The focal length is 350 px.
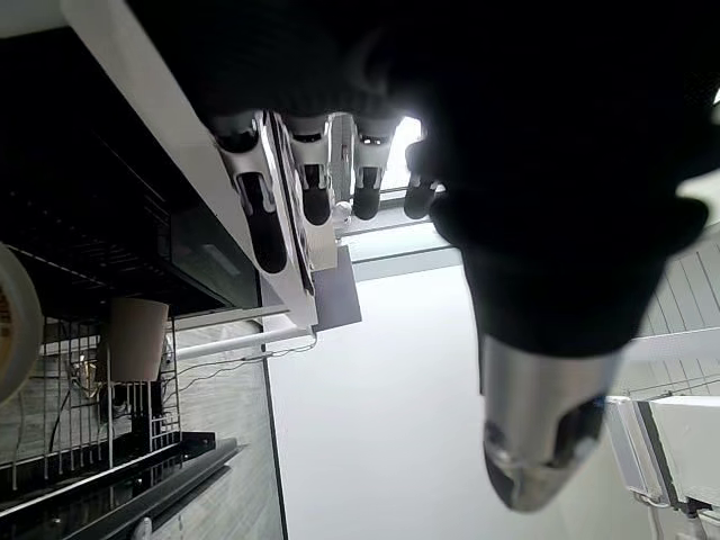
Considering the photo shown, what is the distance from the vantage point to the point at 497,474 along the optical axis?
0.280 ft

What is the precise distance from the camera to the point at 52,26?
143 millimetres

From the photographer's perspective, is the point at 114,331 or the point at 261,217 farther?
the point at 114,331

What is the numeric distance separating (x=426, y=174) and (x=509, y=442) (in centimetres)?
5.7

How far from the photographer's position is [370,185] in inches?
6.38

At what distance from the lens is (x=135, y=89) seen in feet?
0.496

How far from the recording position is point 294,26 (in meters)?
0.059

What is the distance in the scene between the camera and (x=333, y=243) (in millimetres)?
984

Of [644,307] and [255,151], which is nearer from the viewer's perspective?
[644,307]

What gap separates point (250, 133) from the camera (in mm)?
105

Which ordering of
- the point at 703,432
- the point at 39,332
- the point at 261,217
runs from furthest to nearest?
the point at 703,432
the point at 39,332
the point at 261,217

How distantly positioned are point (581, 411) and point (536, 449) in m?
0.014

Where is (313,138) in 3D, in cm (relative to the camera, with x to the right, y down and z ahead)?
(-2.0, -5.6, 13.2)

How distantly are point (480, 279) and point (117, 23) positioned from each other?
15.1cm

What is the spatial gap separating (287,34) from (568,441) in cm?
9.3

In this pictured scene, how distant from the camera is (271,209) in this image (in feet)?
0.466

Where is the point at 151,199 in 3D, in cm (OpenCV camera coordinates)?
(-18.1, -7.4, 29.6)
